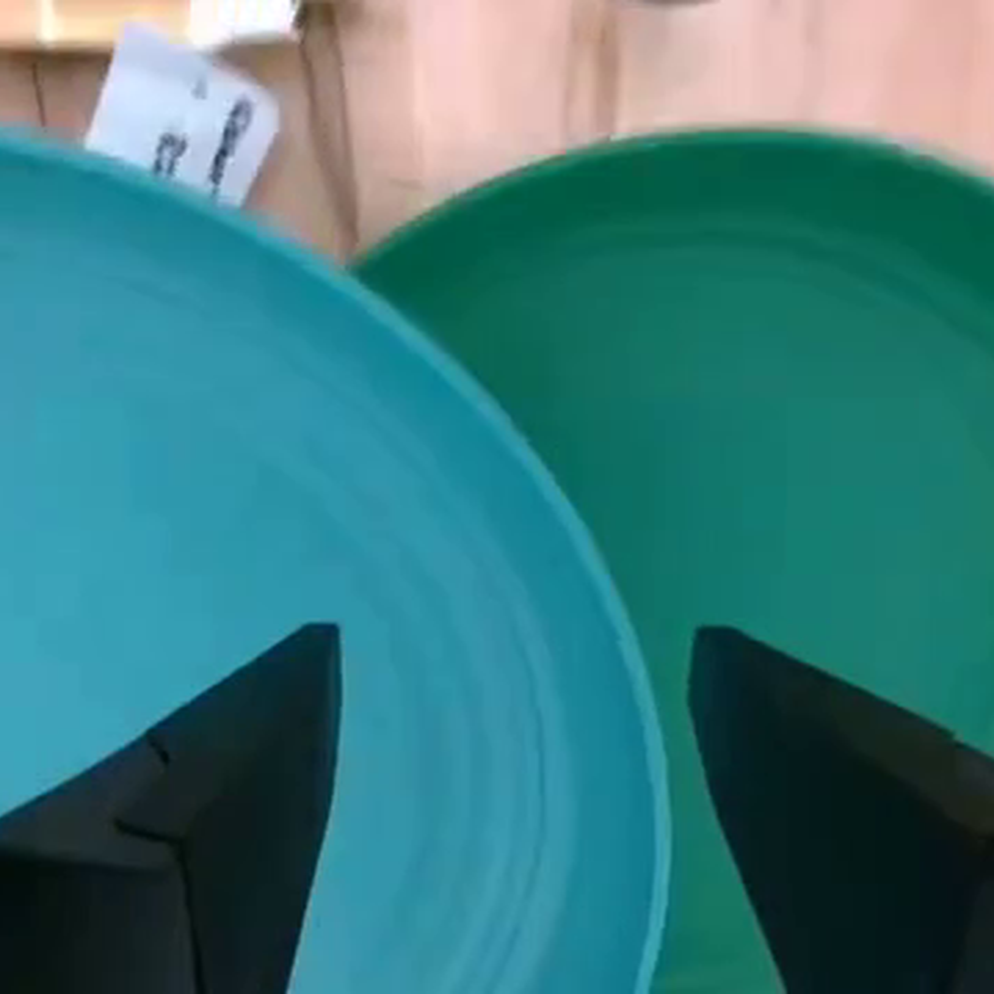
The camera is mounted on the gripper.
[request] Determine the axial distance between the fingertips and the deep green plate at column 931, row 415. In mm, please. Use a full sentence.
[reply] Moving straight along its axis, the tool tip reaches the level of the deep green plate at column 931, row 415 after 116 millimeters.
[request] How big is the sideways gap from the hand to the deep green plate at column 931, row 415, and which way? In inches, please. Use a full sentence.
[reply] For the fingers to line up with the deep green plate at column 931, row 415, the hand should shift 4.3 inches right.
